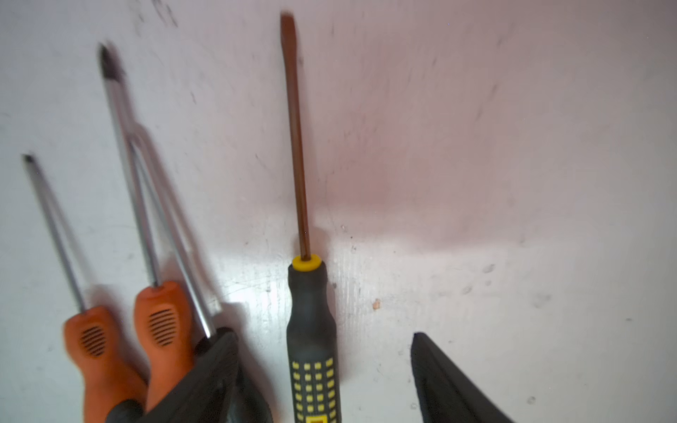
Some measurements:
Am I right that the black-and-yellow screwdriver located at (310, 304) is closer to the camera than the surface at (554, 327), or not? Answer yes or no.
Yes
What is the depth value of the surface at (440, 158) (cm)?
Approx. 10.9 cm
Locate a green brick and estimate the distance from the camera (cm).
No green brick in view, so I can't say.
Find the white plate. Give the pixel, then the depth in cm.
I can't see the white plate here.
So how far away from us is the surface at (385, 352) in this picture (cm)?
Approx. 13.6 cm
